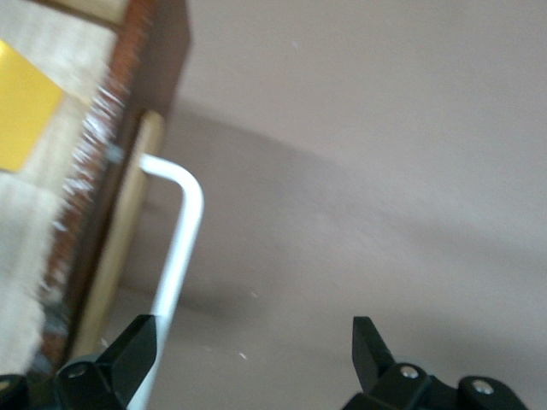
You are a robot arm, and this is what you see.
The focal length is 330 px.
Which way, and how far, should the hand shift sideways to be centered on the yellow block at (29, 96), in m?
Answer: Best guess: 0.112 metres left.
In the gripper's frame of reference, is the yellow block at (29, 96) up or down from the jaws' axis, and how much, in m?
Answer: You'd move 0.118 metres up.
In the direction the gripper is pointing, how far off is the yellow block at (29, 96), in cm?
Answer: About 0.8 centimetres.
